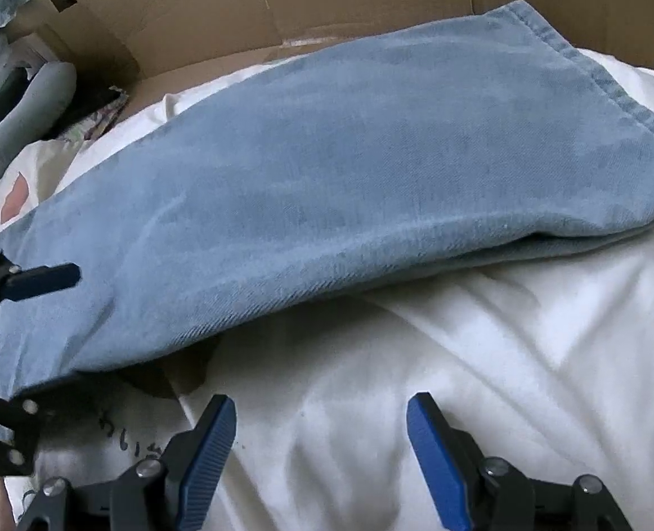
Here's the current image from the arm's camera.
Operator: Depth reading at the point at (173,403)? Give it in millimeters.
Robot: About 158 millimetres.
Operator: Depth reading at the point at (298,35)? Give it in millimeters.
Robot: About 326 millimetres.
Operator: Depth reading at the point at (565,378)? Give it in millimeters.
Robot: About 102 millimetres.
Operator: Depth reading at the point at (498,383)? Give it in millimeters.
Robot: About 108 millimetres.
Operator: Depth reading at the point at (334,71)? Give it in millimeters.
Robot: About 214 millimetres.
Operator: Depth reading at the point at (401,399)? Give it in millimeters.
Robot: About 121 millimetres.
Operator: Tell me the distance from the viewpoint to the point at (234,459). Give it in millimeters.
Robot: About 128 millimetres.
